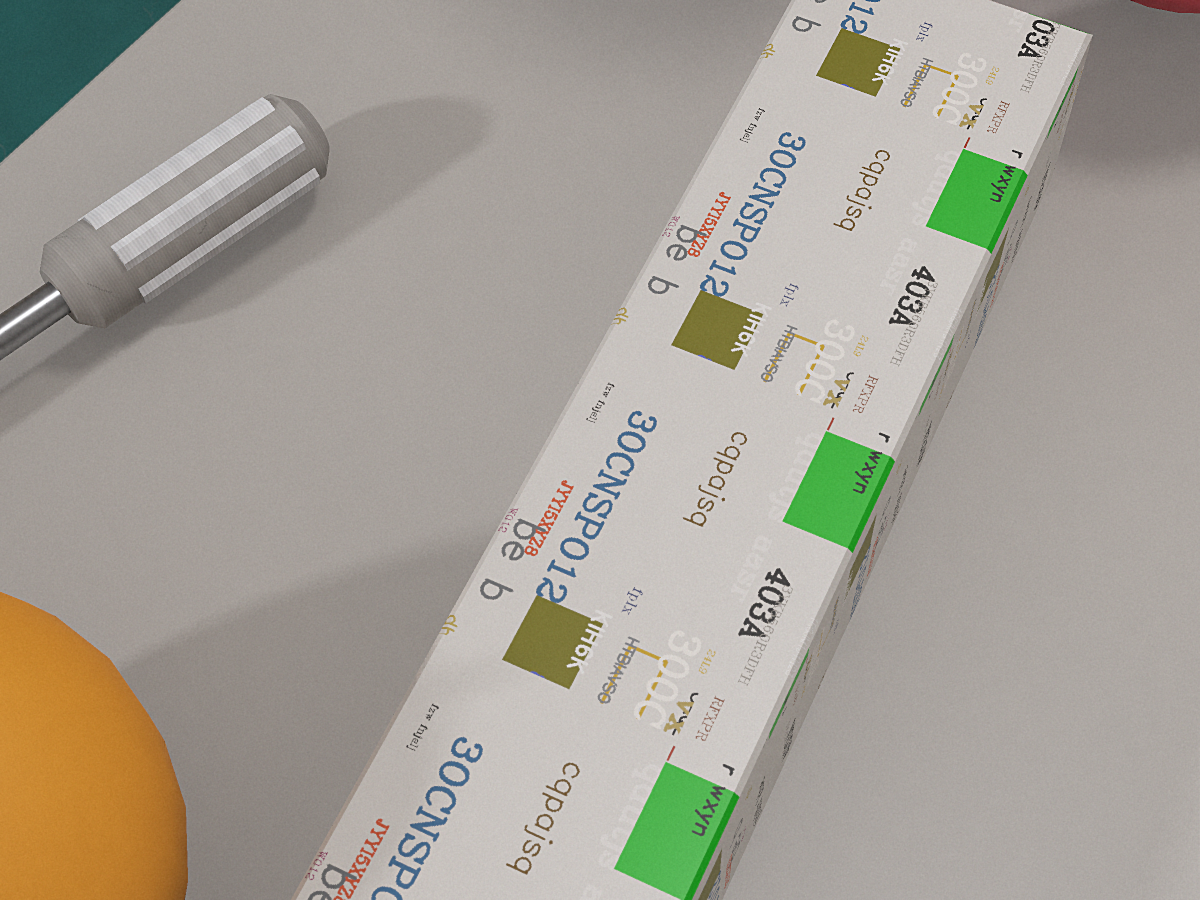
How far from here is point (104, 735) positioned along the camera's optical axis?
241 mm

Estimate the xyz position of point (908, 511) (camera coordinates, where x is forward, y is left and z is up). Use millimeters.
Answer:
(310, -47, -9)

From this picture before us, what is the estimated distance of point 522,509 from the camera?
269 mm

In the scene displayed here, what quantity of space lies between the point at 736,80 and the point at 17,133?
43.83 inches

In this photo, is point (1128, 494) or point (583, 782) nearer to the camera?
point (583, 782)

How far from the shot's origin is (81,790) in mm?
233

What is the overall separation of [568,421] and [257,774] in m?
0.070

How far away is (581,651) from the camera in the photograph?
0.259m

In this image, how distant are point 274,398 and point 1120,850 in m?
0.145

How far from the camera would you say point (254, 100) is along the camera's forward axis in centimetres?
35.1

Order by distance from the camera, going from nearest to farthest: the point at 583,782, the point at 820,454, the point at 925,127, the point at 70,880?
the point at 70,880, the point at 583,782, the point at 820,454, the point at 925,127

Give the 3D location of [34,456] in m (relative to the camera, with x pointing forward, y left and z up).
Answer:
(0.318, 0.089, -0.001)

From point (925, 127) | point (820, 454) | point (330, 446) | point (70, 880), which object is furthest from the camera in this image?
point (330, 446)

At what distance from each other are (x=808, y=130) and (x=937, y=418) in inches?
1.90

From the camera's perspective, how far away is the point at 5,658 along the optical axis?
238mm

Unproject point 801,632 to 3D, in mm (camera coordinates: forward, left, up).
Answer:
(260, -26, -23)

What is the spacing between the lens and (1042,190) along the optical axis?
32.9cm

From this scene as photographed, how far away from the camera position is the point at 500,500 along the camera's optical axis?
12.30 inches

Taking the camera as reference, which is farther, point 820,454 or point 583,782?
point 820,454

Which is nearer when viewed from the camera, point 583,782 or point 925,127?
point 583,782

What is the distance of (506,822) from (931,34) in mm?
137

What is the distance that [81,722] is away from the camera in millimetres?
238

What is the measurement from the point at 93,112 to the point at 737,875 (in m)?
0.172
